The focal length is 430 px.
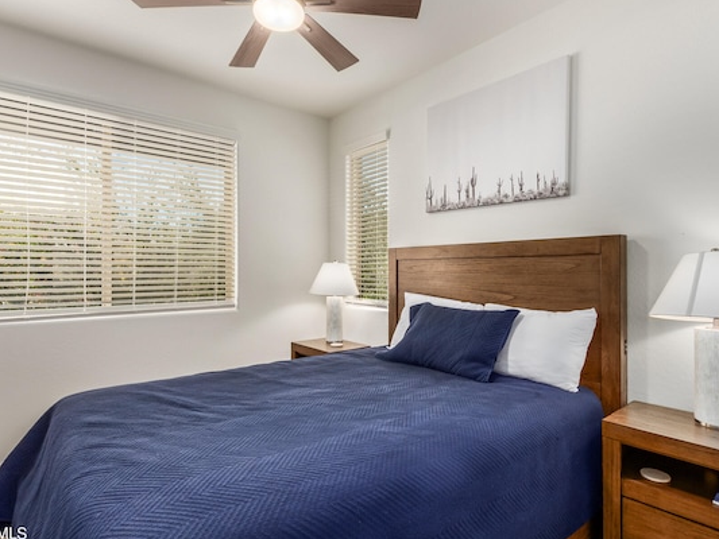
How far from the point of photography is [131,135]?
10.0 feet

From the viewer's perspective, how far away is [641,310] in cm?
202

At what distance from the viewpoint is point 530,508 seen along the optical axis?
1471 mm

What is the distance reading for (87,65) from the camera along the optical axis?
286cm

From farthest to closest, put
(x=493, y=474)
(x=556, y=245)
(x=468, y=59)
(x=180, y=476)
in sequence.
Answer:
(x=468, y=59) > (x=556, y=245) > (x=493, y=474) > (x=180, y=476)

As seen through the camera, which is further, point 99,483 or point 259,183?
point 259,183

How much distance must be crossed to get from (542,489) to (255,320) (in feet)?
8.67

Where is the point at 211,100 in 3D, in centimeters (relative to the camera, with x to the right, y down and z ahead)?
(-117, -134, 341)

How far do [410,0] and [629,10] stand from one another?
1.17m

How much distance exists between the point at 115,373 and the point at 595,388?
2.93m

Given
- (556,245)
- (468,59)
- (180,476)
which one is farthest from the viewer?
(468,59)

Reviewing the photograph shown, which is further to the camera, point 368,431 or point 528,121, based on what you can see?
point 528,121

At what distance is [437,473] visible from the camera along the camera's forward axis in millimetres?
1241

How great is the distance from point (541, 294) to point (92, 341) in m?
2.82

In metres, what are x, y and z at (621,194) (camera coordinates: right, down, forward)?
(1.29, -0.37, 2.11)

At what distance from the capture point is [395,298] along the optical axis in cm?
323

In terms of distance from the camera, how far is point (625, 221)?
6.87 feet

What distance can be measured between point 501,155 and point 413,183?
2.60 ft

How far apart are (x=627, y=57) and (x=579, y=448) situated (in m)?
1.85

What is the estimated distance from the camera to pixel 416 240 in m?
3.22

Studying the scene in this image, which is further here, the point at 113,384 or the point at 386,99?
the point at 386,99

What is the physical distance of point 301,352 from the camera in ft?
11.3

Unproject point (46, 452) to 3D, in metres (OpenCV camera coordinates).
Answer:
(-1.14, 0.67, 1.57)
